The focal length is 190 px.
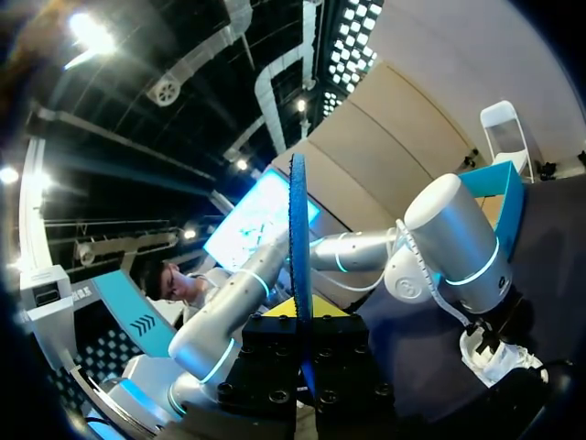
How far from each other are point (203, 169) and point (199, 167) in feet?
0.685

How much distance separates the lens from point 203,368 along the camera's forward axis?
23.9 cm

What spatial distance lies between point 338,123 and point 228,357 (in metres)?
2.508

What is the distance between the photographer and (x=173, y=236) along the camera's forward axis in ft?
18.360

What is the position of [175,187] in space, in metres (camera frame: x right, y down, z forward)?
(-3.842, -1.116, 4.648)

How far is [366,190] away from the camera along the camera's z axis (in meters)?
2.271

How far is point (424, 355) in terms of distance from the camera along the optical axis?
38.4cm

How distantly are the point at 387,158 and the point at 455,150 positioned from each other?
1.075 metres

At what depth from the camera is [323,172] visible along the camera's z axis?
2.096 meters

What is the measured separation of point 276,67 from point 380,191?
4.428 m

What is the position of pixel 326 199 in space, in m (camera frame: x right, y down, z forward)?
(0.207, -0.268, 1.969)

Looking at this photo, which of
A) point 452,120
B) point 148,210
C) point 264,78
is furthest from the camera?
point 148,210

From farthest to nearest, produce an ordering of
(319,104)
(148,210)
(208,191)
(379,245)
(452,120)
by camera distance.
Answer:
(208,191) → (319,104) → (148,210) → (452,120) → (379,245)

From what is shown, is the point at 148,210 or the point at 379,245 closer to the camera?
the point at 379,245

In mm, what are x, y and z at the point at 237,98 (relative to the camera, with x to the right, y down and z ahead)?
(-1873, -3462, 4200)

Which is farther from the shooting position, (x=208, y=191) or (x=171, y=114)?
(x=208, y=191)

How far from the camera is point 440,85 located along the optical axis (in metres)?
1.053

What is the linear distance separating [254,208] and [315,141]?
3.782 feet

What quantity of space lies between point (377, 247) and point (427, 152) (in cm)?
244.5

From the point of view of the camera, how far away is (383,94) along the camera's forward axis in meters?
1.974

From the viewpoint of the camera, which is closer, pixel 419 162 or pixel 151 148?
pixel 419 162

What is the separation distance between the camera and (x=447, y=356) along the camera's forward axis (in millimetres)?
315

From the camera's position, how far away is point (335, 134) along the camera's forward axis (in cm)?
220.0
